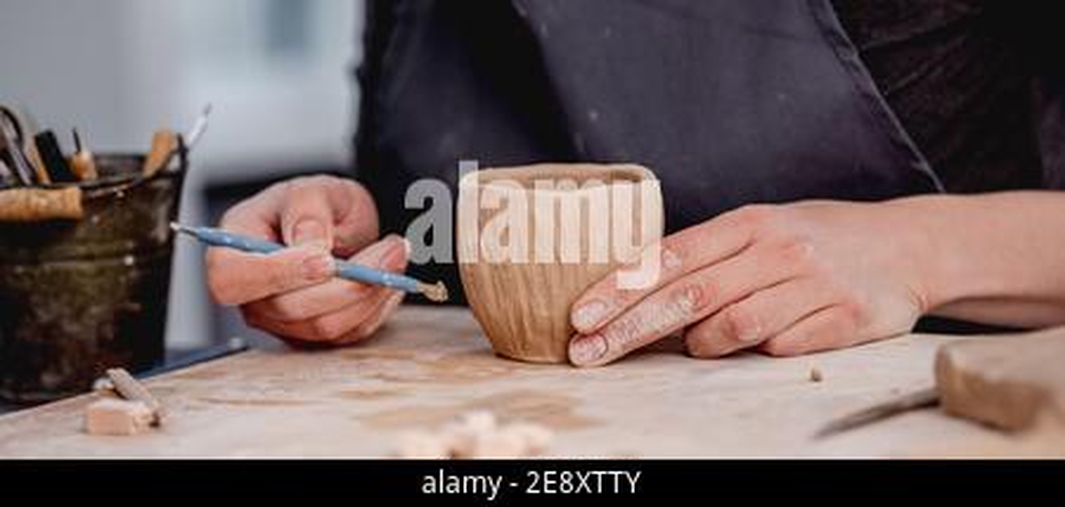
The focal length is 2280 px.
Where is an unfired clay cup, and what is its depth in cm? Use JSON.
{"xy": [547, 247], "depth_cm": 111.3}
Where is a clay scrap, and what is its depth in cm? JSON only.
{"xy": [476, 439], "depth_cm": 99.1}
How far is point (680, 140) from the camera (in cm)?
133.4
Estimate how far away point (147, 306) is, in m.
1.289
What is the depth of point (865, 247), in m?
1.185
